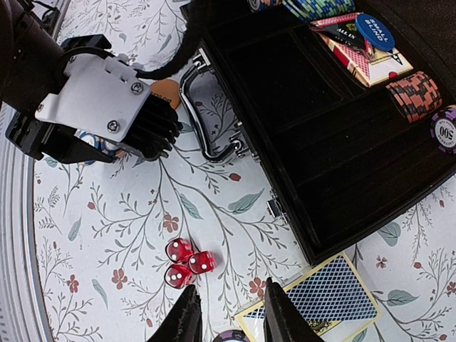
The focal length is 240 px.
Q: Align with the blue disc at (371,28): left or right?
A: right
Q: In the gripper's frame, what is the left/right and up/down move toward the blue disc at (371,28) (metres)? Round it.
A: right: 0.14 m; up: 0.14 m
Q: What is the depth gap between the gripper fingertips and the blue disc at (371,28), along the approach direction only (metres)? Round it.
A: ~0.16 m
